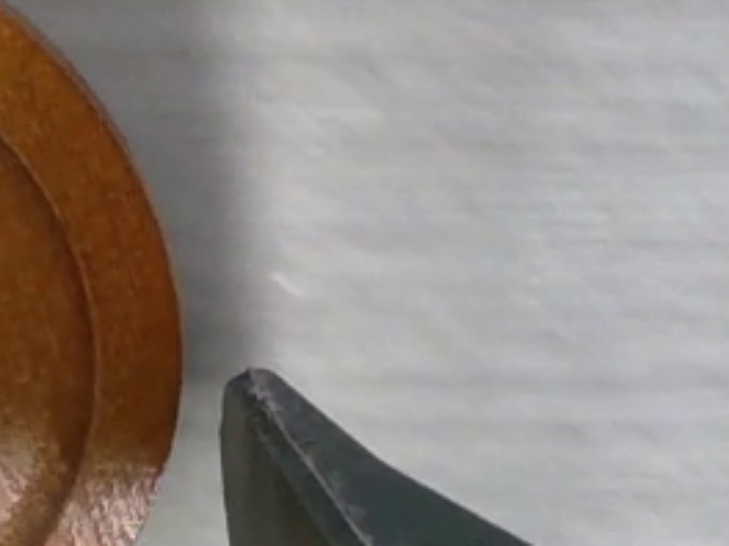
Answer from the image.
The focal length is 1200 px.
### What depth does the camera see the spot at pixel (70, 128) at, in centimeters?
The depth is 13.4 cm.

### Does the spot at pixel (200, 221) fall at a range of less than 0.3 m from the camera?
Yes.

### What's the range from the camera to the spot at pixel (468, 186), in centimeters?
Close to 15.8 cm.

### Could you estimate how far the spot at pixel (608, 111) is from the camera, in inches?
It's about 6.3 in away.

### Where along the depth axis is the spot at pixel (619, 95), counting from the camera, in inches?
I'd estimate 6.3 in.

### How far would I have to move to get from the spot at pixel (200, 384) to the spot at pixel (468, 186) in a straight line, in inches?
Close to 1.7 in.

